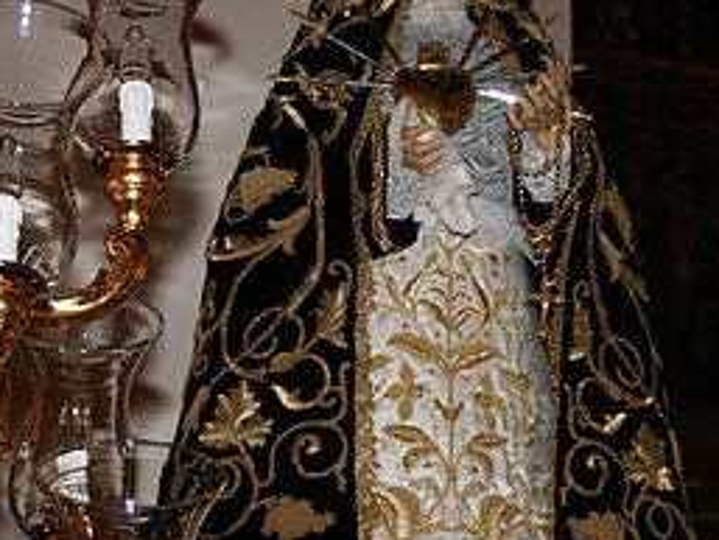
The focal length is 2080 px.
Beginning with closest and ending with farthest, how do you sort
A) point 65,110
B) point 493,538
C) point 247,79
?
point 65,110 < point 493,538 < point 247,79

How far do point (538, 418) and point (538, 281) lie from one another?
282 millimetres

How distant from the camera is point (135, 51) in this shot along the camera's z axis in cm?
281

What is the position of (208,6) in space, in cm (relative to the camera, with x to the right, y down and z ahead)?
(-33, -58, 465)

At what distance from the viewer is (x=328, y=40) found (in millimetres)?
3942

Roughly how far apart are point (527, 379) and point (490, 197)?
0.35 meters

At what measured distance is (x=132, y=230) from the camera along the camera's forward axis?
8.80ft

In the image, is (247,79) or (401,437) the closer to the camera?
(401,437)

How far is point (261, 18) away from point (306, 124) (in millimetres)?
868

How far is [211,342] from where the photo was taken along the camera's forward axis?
360 centimetres

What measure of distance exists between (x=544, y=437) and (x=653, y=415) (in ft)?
0.84

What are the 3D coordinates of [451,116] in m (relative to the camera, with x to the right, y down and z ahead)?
(0.16, -0.27, 3.67)

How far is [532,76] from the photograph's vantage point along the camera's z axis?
368 centimetres

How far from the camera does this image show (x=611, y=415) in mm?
3548

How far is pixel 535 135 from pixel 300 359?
1.90ft

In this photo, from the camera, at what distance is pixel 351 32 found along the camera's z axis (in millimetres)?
3986

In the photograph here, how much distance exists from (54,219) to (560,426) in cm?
117

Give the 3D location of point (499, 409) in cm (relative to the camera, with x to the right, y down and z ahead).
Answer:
(23, 23, 339)

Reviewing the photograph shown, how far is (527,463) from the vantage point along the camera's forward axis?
338 centimetres

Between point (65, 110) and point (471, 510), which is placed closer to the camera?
point (65, 110)

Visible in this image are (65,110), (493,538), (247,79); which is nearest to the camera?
(65,110)

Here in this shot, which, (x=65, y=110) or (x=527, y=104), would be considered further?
(x=527, y=104)

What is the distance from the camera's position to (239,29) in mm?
4626
